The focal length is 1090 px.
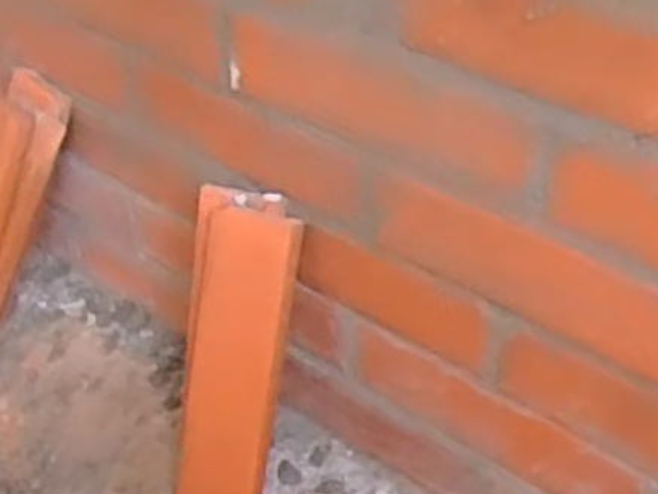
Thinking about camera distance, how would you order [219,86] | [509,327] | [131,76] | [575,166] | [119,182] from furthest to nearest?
[119,182], [131,76], [219,86], [509,327], [575,166]

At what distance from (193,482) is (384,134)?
11.90 inches

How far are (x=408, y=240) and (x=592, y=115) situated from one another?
6.84 inches

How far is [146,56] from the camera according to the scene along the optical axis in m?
0.791

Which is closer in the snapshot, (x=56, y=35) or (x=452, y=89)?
(x=452, y=89)

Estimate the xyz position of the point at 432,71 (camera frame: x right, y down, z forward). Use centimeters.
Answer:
(5.6, -9.4, 59.8)

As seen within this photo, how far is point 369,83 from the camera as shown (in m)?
0.644

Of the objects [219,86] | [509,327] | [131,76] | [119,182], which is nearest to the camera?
[509,327]

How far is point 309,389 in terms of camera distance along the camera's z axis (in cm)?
84.9

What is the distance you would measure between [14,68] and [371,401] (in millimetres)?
411

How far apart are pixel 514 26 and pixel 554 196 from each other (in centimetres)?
9.3

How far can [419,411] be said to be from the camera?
2.536 feet

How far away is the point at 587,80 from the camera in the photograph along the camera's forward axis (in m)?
0.536

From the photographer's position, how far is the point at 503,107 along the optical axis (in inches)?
22.79

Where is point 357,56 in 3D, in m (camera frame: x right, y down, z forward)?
(0.016, -0.109, 0.638)

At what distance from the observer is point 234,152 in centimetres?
76.6

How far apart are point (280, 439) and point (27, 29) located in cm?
39.4

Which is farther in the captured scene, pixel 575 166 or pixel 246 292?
pixel 246 292

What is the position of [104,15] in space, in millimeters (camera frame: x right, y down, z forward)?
(-164, -169, 807)

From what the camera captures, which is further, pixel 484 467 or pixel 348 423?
pixel 348 423

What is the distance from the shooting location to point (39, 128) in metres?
0.861

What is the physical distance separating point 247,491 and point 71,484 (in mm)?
151

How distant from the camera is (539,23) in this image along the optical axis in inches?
21.20
